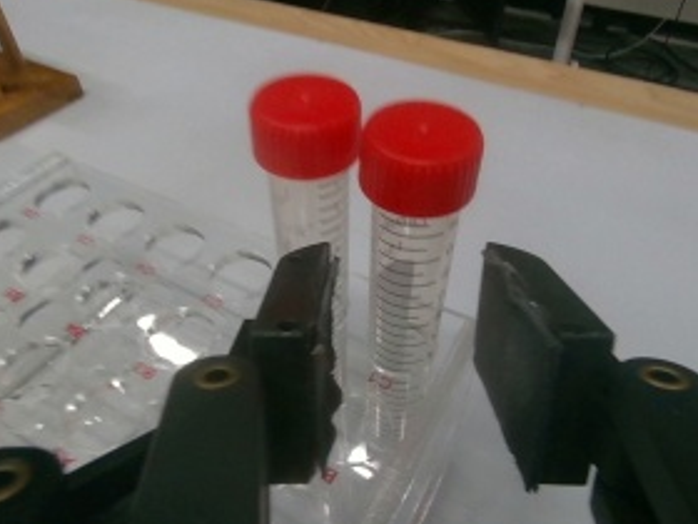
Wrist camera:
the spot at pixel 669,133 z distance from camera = 320mm
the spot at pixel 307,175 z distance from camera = 99mm
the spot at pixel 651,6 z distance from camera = 1391mm
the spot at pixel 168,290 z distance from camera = 144mm
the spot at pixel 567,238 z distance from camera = 257mm
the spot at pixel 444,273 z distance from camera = 96mm
